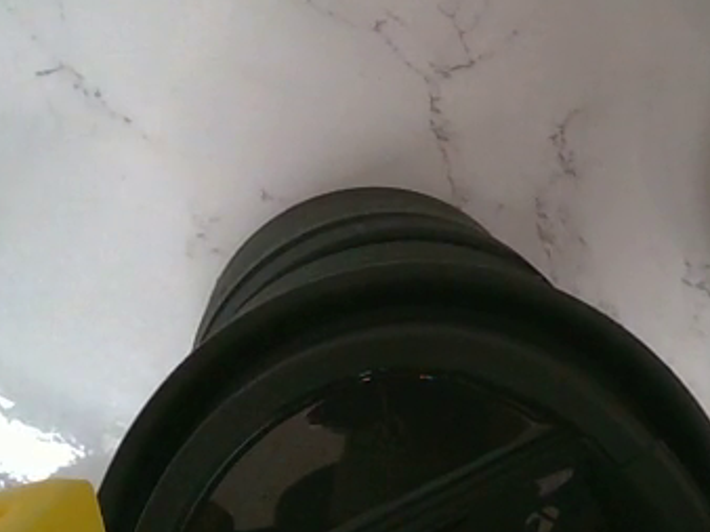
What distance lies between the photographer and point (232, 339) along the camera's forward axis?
4.16 inches

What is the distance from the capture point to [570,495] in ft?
0.309

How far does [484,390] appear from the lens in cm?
9.6

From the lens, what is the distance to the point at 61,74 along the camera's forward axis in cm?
20.2

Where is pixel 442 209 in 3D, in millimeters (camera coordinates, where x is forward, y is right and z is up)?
(206, 22, 14)

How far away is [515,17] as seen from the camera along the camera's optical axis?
0.680 feet

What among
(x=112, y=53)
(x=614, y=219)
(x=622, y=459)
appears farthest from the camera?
(x=614, y=219)

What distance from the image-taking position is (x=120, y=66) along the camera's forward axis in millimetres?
203

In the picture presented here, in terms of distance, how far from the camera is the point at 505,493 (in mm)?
95

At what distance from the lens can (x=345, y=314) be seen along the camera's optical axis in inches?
4.03

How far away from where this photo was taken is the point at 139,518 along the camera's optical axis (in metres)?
0.101

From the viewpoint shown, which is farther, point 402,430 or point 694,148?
point 694,148

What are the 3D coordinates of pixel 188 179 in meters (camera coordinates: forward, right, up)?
(0.211, -0.041, 0.022)

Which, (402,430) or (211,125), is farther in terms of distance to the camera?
(211,125)

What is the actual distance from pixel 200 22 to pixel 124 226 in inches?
2.13

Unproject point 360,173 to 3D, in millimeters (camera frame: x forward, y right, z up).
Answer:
(214, 2, 24)

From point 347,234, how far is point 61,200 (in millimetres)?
87

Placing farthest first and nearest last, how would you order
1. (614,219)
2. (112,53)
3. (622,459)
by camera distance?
1. (614,219)
2. (112,53)
3. (622,459)

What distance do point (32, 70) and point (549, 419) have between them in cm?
15.9

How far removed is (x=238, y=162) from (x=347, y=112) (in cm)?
3.0

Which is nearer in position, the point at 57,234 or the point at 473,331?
the point at 473,331

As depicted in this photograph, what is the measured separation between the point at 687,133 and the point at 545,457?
0.154 metres

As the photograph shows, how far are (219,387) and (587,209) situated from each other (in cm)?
14.4
